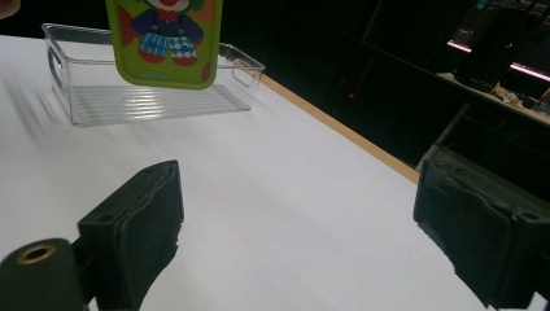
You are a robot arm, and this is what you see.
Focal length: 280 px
Prompt: Along the viewing direction, how far away is the spot at pixel (411, 223)?
(A) 72.1 cm
(B) 34.0 cm
(C) 153.3 cm
Response: B

Prompt: distance from camera to the spot at pixel (280, 219)?
(A) 27.6 cm
(B) 14.0 cm
(C) 3.6 cm
(D) 7.1 cm
Response: A

Prompt: State how much farther from the camera the spot at pixel (340, 211) is than the spot at pixel (148, 30).
(A) 11.8 cm
(B) 2.8 cm
(C) 5.7 cm
(D) 24.5 cm
Response: A

